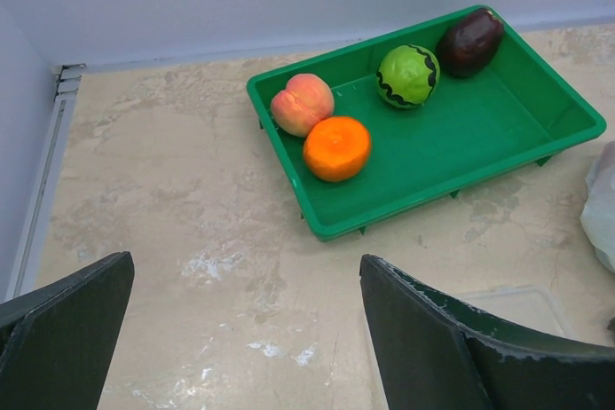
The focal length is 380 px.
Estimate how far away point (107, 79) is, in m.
0.617
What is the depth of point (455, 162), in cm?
49.7
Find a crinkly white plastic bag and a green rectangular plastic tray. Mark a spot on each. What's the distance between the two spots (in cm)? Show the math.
Crinkly white plastic bag: pixel (608, 216), depth ~ 39.7 cm
Green rectangular plastic tray: pixel (503, 117), depth ~ 52.2 cm
Difference in the image plane ~ 13.6 cm
Depth difference = 52.2 - 39.7 = 12.5 cm
Straight-line distance = sqrt(difference in the image plane**2 + depth difference**2) = sqrt(13.6**2 + 12.5**2) = 18.5 cm
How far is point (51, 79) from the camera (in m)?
0.654
